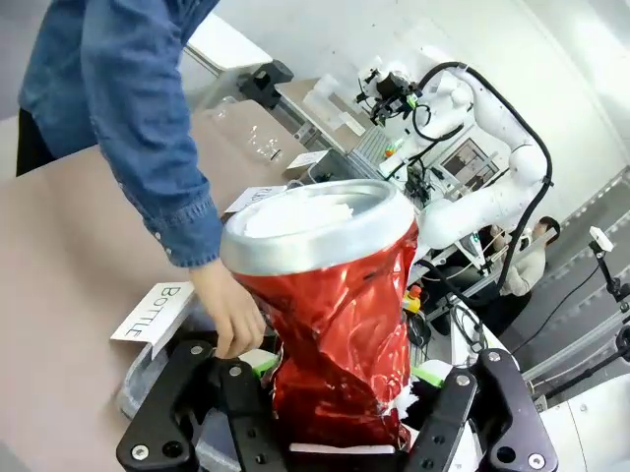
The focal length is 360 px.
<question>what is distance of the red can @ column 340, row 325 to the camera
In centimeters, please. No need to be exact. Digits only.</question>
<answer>9</answer>
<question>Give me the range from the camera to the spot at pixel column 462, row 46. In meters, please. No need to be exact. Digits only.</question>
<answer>3.17</answer>
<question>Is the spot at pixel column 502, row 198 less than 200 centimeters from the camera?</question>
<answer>yes</answer>
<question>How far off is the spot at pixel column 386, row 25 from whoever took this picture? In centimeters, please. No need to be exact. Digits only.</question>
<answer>332</answer>
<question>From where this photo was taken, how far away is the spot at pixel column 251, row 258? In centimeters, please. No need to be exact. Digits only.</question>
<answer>8</answer>
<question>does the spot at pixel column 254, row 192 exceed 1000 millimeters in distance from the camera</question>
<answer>no</answer>
